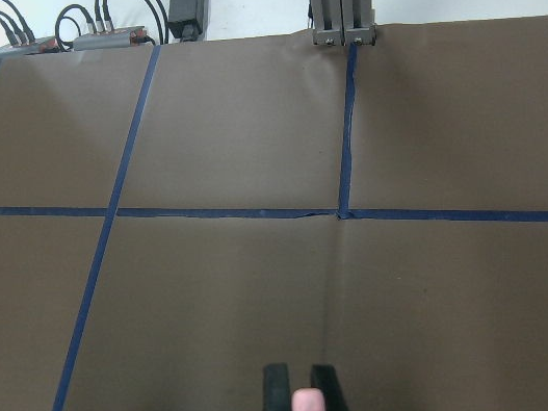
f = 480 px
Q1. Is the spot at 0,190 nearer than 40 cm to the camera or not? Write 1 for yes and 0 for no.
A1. 0

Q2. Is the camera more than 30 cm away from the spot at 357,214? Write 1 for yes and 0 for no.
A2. 1

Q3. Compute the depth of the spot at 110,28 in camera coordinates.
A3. 72.5 cm

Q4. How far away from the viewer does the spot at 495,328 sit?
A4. 38.6 cm

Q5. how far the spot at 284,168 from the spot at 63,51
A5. 43.7 cm

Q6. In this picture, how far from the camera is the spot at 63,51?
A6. 71.7 cm

